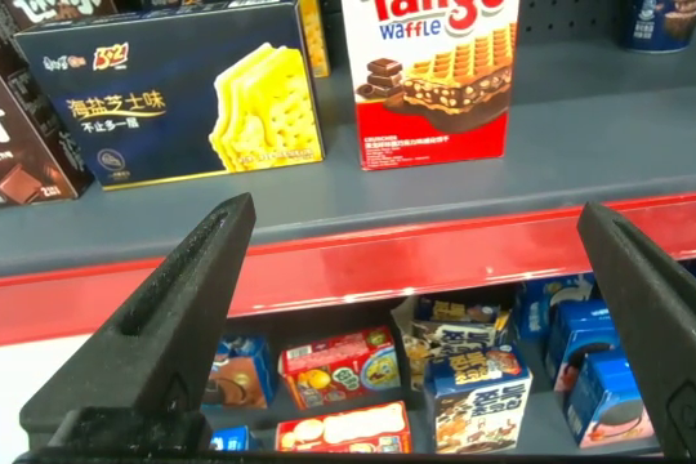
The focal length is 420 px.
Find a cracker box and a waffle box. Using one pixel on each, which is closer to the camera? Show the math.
Cracker box: at (370, 429), depth ≈ 50.3 cm
Waffle box: at (429, 45), depth ≈ 24.1 cm
Compare the depths: 24.1 < 50.3
Closer to the camera: waffle box
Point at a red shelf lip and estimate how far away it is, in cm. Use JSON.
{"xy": [418, 258], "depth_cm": 25.2}
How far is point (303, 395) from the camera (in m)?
0.609
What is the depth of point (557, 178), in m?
0.274
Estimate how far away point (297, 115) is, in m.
0.286
